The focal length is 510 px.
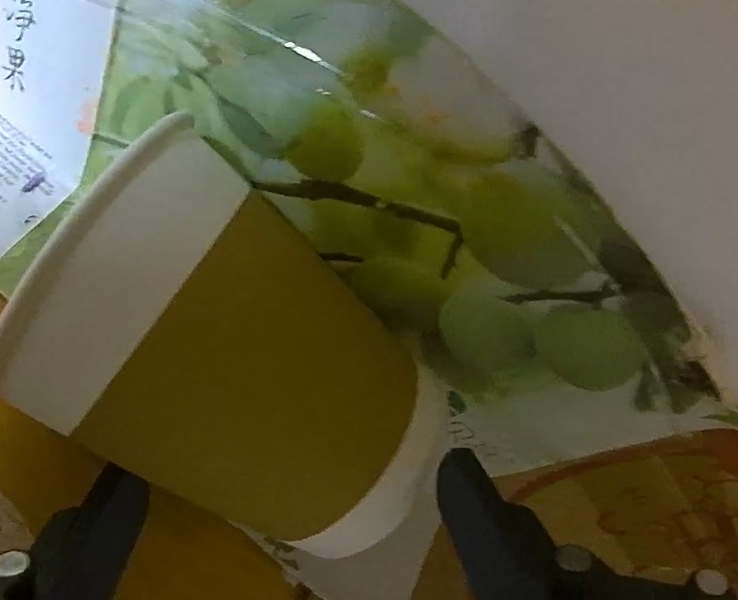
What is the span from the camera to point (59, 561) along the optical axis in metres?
0.063

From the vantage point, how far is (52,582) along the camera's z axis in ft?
0.191

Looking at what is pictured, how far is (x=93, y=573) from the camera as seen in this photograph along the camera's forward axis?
0.229 ft

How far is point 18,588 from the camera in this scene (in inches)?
2.16
